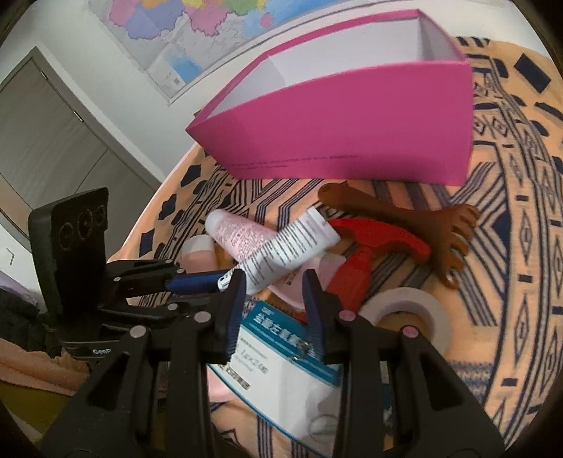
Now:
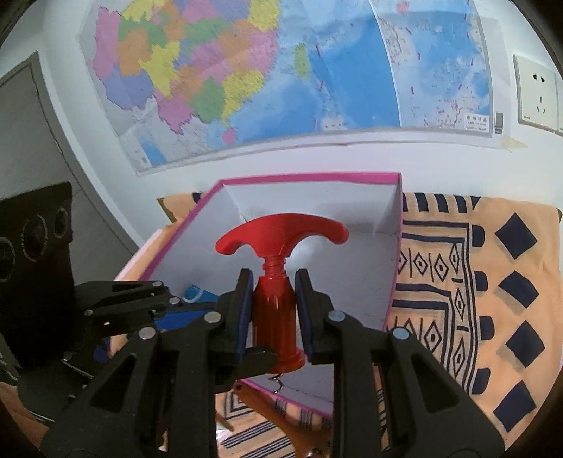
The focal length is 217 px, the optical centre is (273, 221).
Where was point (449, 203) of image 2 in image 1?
[468, 41]
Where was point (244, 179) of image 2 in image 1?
[287, 43]
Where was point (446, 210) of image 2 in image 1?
[466, 45]
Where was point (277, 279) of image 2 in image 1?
moved
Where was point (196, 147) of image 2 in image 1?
[233, 41]
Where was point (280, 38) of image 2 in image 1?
out of view
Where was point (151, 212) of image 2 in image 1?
[186, 141]
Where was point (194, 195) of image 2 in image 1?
hidden
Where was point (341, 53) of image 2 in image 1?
out of view
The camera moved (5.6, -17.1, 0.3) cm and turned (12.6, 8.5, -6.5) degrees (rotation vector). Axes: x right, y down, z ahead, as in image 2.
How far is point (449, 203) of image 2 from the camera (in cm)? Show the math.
Same point in image 1: (468, 41)
Lens distortion: too large to triangulate
Depth ~ 21.0 cm
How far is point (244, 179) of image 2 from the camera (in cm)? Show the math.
Same point in image 1: (287, 43)
Lens distortion: too large to triangulate
Depth ~ 34.2 cm
